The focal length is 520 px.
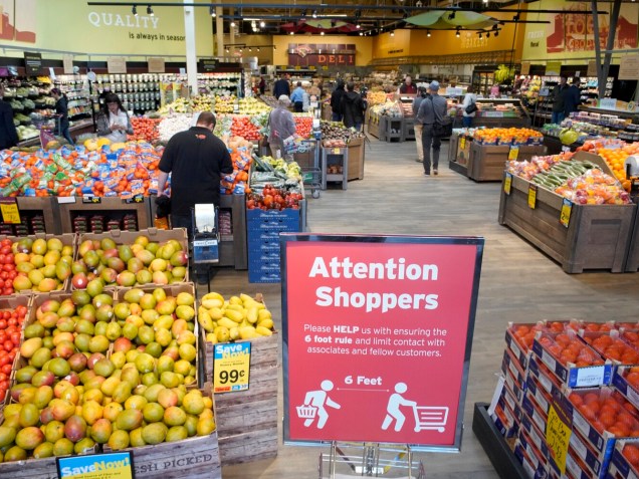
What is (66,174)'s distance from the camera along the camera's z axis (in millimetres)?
5623

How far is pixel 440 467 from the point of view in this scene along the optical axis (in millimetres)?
3085

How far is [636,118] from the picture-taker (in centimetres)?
1005

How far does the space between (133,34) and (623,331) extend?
17.2 m

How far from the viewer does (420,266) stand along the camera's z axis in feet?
5.54

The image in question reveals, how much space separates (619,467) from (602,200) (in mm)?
4283

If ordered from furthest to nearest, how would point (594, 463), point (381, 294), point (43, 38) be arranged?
point (43, 38) > point (594, 463) > point (381, 294)

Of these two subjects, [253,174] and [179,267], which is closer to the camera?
[179,267]

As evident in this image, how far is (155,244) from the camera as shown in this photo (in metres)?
3.72

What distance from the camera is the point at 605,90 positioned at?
1390 cm

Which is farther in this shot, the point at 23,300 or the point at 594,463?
the point at 23,300

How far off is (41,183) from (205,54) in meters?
15.1

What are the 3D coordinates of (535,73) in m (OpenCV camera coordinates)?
(7.78, -5.99, 19.12)

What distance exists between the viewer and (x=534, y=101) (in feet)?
59.3

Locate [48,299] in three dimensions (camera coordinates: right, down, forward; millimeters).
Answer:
(-1633, 364, 3111)

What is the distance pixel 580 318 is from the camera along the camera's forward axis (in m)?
4.82

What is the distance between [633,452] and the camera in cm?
205

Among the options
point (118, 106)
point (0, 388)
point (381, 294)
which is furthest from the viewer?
point (118, 106)

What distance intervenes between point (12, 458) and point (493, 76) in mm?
22656

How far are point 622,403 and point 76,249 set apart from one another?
11.2 ft

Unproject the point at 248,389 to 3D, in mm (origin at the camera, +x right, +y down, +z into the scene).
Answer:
(-385, 812, 2827)

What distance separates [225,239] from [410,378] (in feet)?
13.5

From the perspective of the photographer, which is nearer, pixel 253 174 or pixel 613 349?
pixel 613 349
